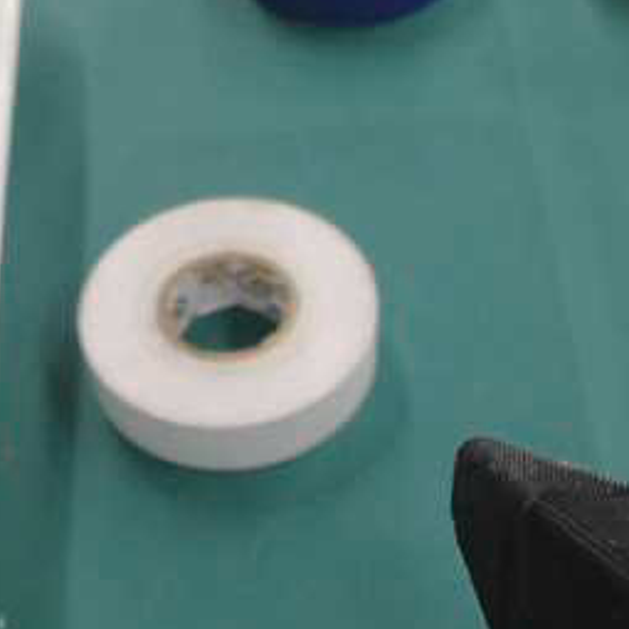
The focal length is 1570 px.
[INFO] width of the white tape roll in scene: 7.4 cm
[INFO] the white tape roll camera range: 38.0 cm
